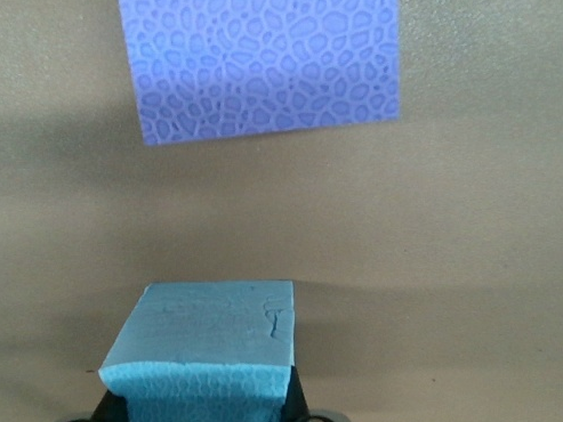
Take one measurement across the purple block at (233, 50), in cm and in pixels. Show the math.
Real size: about 5.6 cm
Endpoints: (127, 52), (397, 49)
Size in pixels = sqrt((397 - 127)^2 + (52 - 49)^2) = 270 px
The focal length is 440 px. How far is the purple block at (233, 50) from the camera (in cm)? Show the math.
Depth = focal length * real size / size in pixels = 440 * 5.6 / 270 = 9.1 cm
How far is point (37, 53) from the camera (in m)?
0.154
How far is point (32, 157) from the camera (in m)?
0.167
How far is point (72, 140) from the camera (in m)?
0.163
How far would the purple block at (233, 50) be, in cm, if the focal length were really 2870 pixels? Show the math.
Depth = focal length * real size / size in pixels = 2870 * 5.6 / 270 = 59.5 cm
